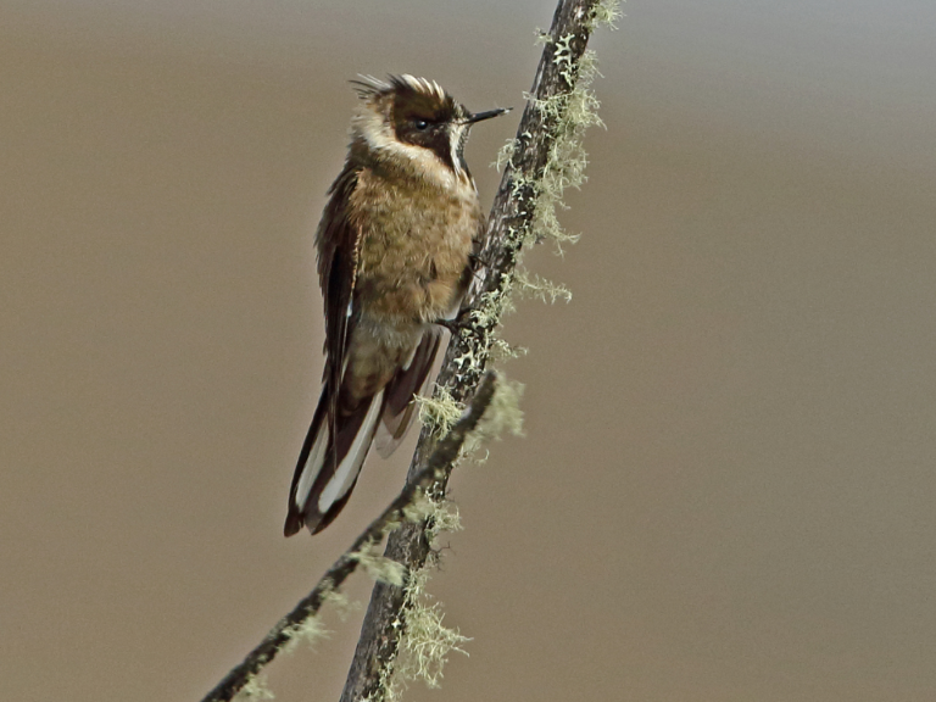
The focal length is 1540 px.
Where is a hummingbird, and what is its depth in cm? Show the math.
Pixel: (386, 279)
Edges: (317, 531), (430, 82)
Span in pixels = sqrt((430 - 317)^2 + (531 - 82)^2) = 463 px
True span: about 10.3 cm
Depth = focal length * true span / span in pixels = 1540 * 10.3 / 463 = 34.3 cm
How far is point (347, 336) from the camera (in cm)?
34.2
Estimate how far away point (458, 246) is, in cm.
33.7
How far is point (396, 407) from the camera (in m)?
0.346
